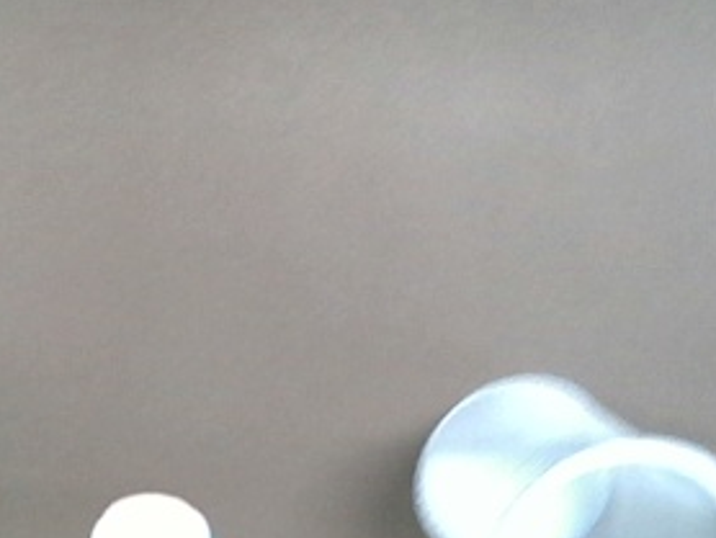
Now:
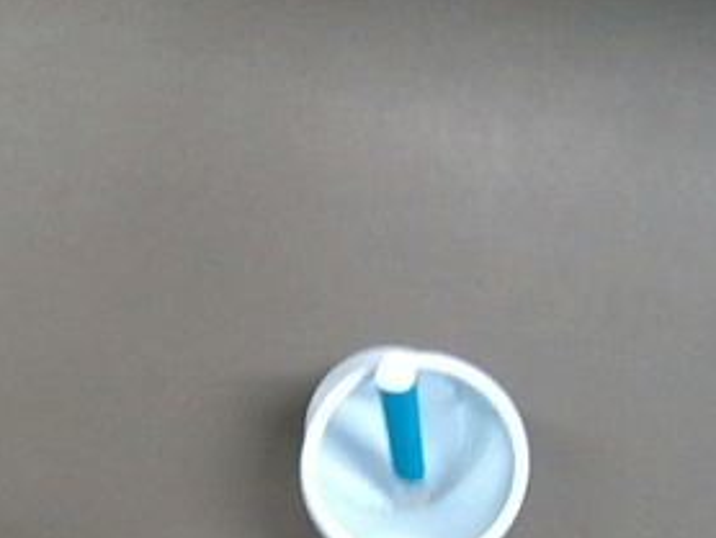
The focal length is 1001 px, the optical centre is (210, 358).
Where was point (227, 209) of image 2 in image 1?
[272, 252]
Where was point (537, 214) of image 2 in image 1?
[647, 183]
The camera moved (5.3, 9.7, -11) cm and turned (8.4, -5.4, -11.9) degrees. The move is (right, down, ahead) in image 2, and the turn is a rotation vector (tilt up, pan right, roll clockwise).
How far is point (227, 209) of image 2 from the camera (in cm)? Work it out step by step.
Match in image 1: (272, 252)
Lens distortion: small
With the camera's turn undone = (272, 252) rotated by (-8.4, 5.4, 11.9) degrees = (372, 423)
Shift in y = 423 - 209 = 214 px
Pixels from centre = 423 - 358 = 65 px
Depth = (focal length · move down - pixels from centre · move ahead) / shift = (1001 · 9.7 - 65 · (-11)) / 214 = (9709.7 - (-715)) / 214 = 10424.7 / 214 = 48.7 cm
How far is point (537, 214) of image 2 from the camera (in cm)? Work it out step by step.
Match in image 1: (647, 183)
Lens distortion: small
With the camera's turn undone = (647, 183) rotated by (-8.4, 5.4, 11.9) degrees = (773, 433)
Shift in x = 773 - 537 = 236 px
Pixels from centre = 773 - 210 = 563 px
Depth = (focal length · move right - pixels from centre · move ahead) / shift = (1001 · 5.3 - 563 · (-11)) / 236 = (5305.3 - (-6193)) / 236 = 11498.3 / 236 = 48.7 cm
